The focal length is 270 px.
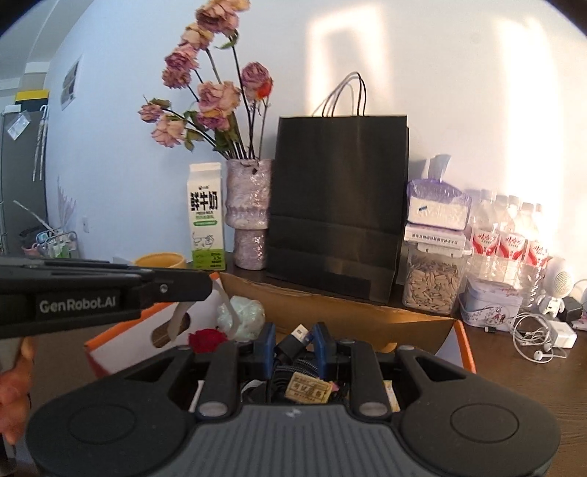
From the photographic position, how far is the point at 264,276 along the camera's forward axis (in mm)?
576

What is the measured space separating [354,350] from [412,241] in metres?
0.339

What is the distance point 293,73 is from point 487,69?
17.41 inches

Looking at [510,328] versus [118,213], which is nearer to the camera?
[510,328]

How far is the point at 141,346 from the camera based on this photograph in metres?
0.251

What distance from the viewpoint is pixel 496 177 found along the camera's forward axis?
40.9cm

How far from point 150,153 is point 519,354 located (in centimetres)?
114.6

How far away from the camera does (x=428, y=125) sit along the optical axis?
17.50 inches

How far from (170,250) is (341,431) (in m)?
0.949

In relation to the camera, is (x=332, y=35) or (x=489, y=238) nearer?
(x=489, y=238)

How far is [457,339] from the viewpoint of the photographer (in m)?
0.245

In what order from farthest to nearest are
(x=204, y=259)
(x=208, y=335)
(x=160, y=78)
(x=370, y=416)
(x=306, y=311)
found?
(x=160, y=78), (x=204, y=259), (x=306, y=311), (x=208, y=335), (x=370, y=416)

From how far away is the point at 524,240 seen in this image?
1.248ft

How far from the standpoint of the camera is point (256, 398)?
0.208 m

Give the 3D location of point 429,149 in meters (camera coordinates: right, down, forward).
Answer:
(0.267, -0.228, 0.460)

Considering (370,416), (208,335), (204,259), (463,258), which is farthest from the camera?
(204,259)

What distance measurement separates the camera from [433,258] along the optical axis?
0.409 m

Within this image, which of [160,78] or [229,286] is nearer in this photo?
[229,286]

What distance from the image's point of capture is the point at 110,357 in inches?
8.32

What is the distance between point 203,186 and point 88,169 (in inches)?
44.45

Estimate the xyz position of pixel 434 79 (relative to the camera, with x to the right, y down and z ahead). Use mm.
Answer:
(283, -376, 404)

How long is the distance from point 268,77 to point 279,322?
40.3 cm

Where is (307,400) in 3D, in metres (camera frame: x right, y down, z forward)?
(0.009, 0.100, 0.184)
